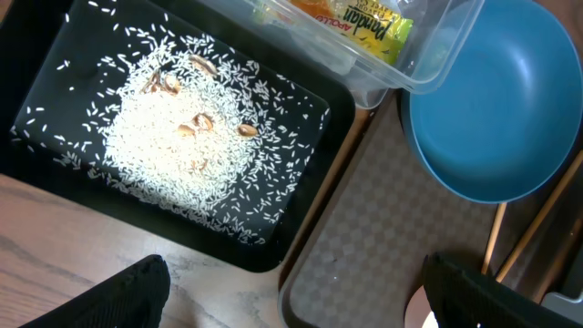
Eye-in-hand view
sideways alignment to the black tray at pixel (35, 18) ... 8.0 inches left
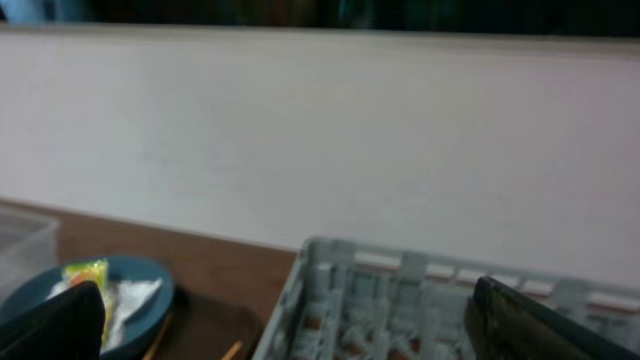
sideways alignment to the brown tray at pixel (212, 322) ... 3.6 inches left
